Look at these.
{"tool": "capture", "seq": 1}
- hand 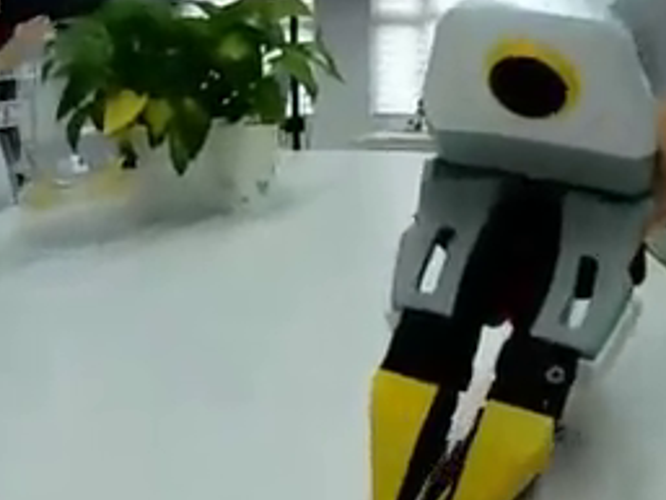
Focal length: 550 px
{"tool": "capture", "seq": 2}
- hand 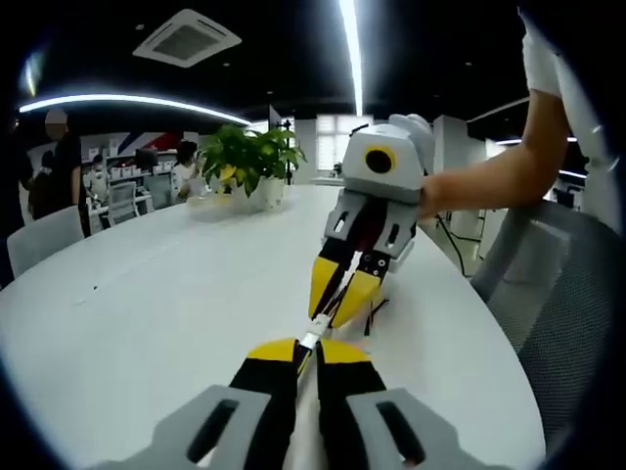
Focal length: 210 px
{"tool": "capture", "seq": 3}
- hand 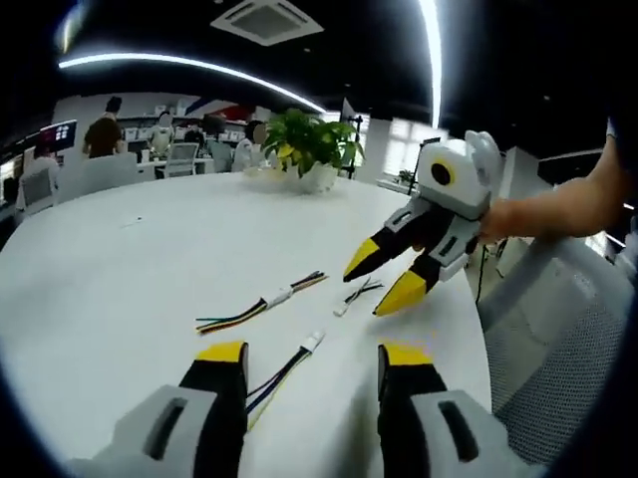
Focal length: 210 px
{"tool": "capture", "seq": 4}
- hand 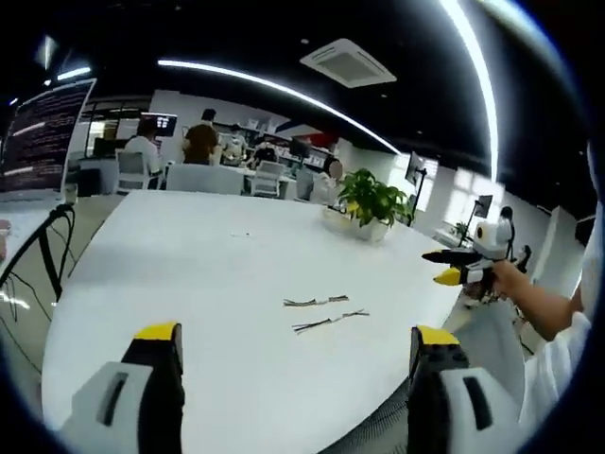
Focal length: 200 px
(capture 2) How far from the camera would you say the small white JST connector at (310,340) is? 0.125 m
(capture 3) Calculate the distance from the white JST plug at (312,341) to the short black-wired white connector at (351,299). 0.078 m
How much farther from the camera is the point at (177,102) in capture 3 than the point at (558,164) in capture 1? 3.054 m
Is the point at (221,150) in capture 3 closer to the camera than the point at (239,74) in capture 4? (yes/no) Yes
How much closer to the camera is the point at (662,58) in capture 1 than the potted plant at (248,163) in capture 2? 0.442 m
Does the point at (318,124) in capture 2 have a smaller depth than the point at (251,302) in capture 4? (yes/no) No
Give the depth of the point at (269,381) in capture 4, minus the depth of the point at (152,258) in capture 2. -0.128 m
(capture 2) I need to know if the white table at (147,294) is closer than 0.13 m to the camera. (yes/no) No
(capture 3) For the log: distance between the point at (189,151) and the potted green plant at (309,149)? 2.492 m
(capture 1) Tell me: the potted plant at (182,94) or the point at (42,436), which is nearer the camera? The point at (42,436)
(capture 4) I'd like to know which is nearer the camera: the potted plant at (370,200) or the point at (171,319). The point at (171,319)
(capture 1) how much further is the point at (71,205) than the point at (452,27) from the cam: 0.477 m
